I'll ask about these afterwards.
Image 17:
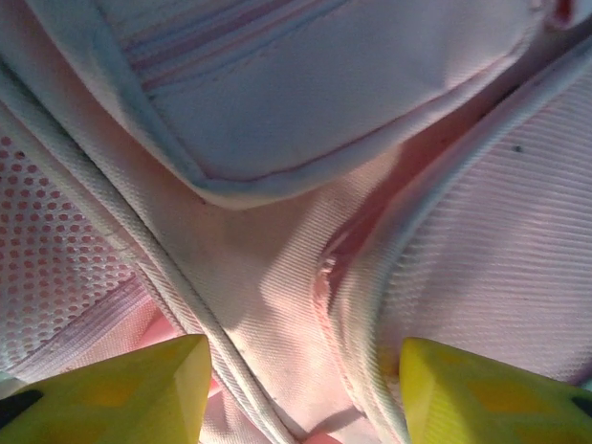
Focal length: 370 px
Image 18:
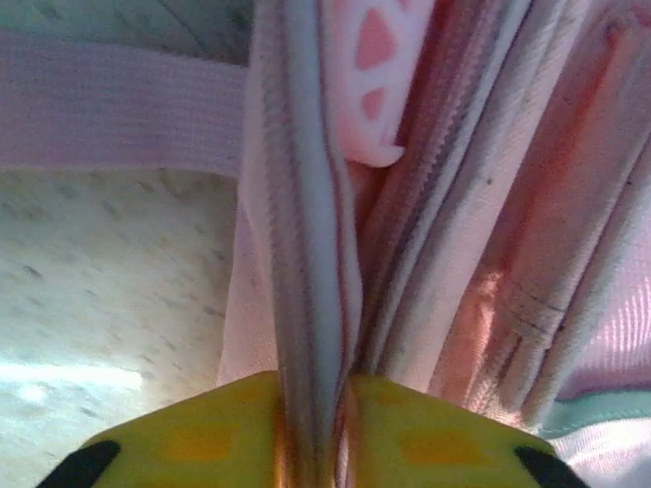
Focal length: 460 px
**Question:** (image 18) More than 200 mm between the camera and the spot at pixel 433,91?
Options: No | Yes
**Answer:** No

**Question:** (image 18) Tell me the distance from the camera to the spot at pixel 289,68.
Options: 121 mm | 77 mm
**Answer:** 77 mm

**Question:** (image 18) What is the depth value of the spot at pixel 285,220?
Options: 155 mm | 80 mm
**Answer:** 80 mm

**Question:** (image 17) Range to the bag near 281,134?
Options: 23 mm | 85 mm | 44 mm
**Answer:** 85 mm

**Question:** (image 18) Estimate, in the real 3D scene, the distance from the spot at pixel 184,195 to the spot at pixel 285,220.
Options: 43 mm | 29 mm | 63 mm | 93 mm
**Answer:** 43 mm

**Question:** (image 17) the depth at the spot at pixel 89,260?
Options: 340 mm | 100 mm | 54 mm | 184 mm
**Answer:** 100 mm

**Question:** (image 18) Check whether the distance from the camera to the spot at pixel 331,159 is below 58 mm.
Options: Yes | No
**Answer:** No

